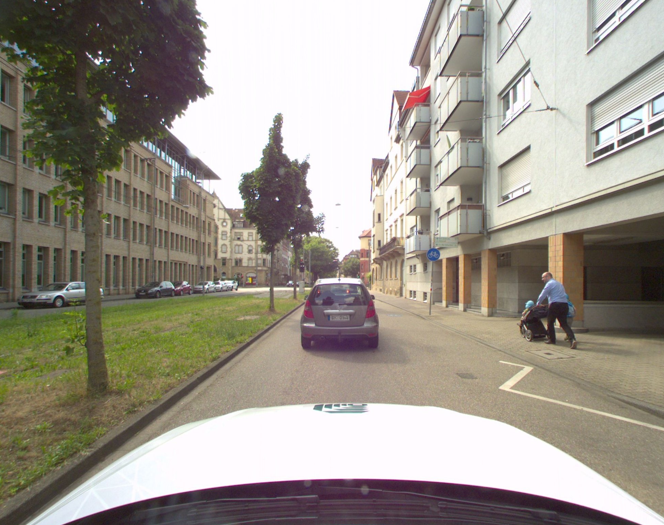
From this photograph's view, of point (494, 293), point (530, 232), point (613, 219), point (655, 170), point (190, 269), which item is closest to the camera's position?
point (655, 170)

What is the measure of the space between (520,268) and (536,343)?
6.70m

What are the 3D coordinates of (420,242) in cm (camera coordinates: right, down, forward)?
(583, -129, 2181)

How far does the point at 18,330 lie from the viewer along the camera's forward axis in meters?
9.43

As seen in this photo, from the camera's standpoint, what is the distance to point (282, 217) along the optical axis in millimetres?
14354

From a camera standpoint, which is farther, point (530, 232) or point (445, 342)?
point (530, 232)

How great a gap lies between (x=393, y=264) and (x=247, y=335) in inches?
1123

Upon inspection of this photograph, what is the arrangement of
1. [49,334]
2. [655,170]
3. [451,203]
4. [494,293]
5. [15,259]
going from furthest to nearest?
[15,259]
[451,203]
[494,293]
[49,334]
[655,170]

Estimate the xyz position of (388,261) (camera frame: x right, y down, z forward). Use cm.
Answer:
(672, -9, 3885)

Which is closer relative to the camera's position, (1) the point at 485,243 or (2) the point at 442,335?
(2) the point at 442,335

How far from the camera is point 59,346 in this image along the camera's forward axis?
7125 mm

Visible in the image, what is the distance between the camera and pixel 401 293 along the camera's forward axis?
31.9 m

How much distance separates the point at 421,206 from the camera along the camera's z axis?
22.0m

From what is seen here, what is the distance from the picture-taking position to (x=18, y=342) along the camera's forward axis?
750 centimetres

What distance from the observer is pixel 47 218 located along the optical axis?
2316cm

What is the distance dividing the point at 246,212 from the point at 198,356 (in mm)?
9654

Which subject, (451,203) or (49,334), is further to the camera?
(451,203)

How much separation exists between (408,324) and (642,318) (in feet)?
21.7

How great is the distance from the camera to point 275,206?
1417 cm

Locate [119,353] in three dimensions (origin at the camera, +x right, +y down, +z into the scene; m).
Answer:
(-4.24, 1.79, 6.57)

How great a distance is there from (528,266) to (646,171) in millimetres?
7410

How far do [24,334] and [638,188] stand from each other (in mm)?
14728

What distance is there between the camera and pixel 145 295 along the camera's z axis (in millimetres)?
27583
